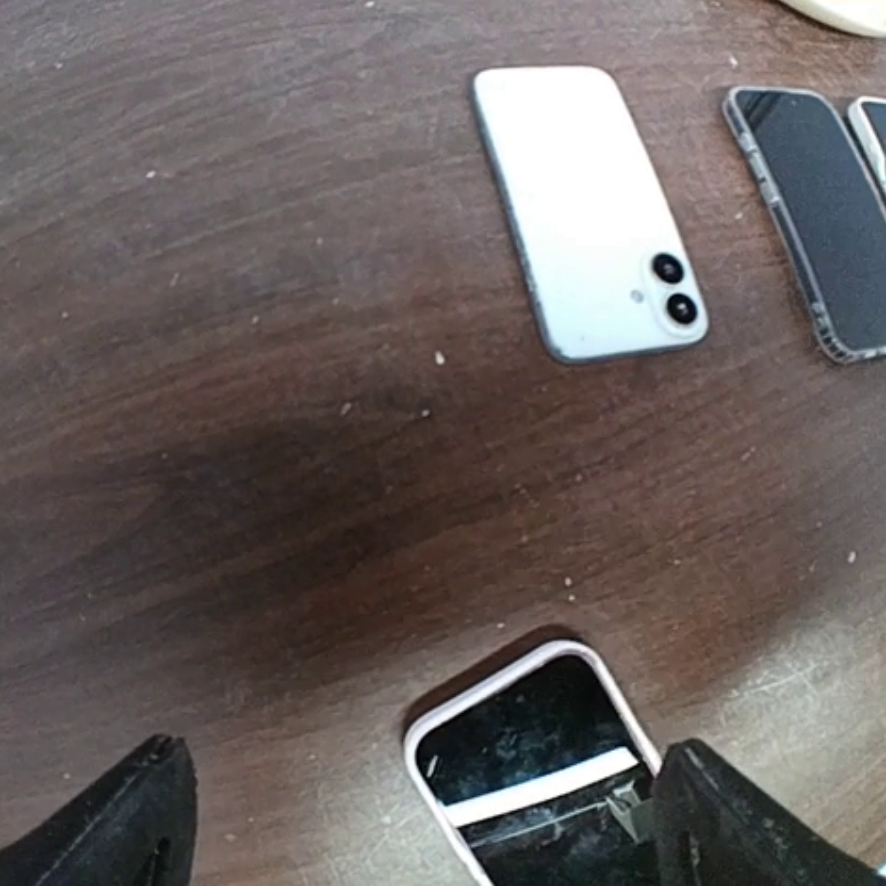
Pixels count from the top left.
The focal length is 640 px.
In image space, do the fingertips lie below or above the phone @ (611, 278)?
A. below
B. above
A. below

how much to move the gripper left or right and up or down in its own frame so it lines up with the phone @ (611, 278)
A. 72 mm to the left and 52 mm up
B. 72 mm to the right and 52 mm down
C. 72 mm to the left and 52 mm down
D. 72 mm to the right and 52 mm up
D. 72 mm to the right and 52 mm up

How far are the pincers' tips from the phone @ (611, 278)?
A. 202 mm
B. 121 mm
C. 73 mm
A. 202 mm

